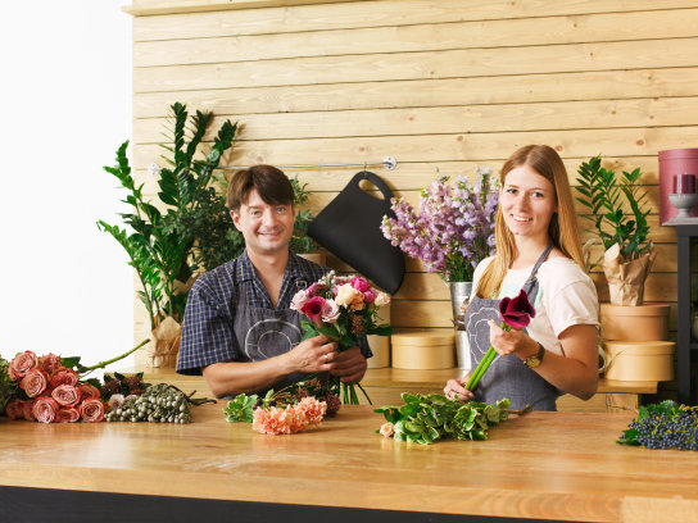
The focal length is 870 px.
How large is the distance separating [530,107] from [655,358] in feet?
4.21

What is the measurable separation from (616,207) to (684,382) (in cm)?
85

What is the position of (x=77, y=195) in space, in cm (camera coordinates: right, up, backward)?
(-150, 36, -478)

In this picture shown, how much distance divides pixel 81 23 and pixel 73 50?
15cm

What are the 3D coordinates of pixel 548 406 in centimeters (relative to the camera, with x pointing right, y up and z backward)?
(54, -40, -236)

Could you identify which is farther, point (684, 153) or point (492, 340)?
point (684, 153)

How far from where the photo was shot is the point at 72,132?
4.78 m

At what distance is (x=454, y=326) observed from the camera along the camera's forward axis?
3.90 m

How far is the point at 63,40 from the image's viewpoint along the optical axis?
4787 millimetres

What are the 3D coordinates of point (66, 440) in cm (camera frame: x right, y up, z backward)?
(-61, -39, -187)

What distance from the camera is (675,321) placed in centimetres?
393

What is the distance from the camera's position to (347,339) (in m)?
2.13

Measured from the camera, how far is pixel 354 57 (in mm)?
4250

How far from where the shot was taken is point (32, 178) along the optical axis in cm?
483

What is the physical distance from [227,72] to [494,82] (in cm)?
135

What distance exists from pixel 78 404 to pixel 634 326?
245 centimetres

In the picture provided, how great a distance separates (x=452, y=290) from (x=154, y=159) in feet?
5.71

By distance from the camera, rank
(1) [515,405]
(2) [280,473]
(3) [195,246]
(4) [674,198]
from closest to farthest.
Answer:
(2) [280,473]
(1) [515,405]
(4) [674,198]
(3) [195,246]

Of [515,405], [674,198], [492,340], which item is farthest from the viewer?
[674,198]

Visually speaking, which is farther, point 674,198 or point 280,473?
point 674,198

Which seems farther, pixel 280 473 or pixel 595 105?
pixel 595 105

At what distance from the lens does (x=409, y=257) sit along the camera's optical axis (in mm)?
4163

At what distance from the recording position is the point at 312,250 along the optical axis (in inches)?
166
